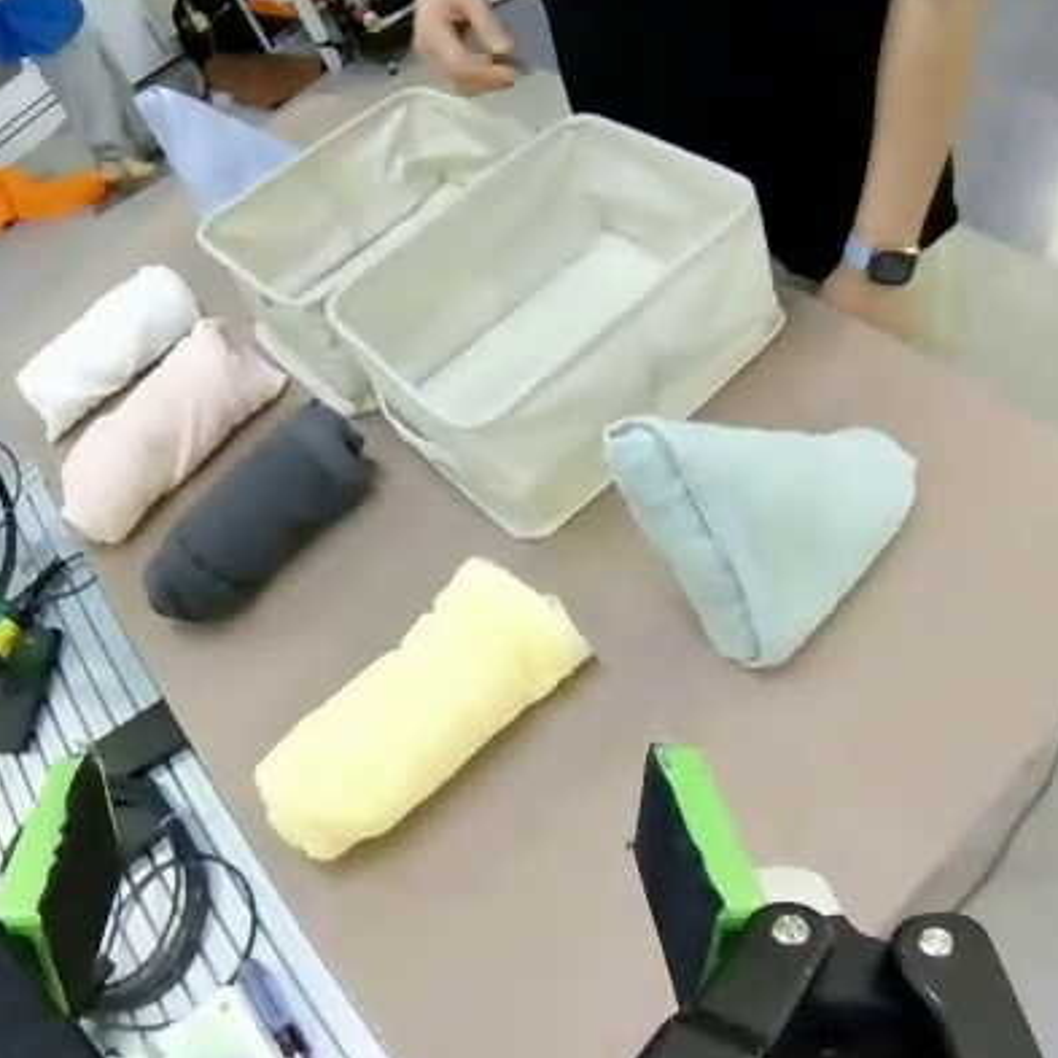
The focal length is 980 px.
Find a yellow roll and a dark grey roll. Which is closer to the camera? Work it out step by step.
Yellow roll: pixel (496, 644), depth ≈ 59.1 cm
Dark grey roll: pixel (305, 477), depth ≈ 75.7 cm
Compare the depths: 59.1 < 75.7
Answer: yellow roll
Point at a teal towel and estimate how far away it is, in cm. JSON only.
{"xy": [771, 523], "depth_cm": 50.5}
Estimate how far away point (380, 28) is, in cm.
307.9
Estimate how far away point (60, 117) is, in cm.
402.3
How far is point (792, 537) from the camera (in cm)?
51.6
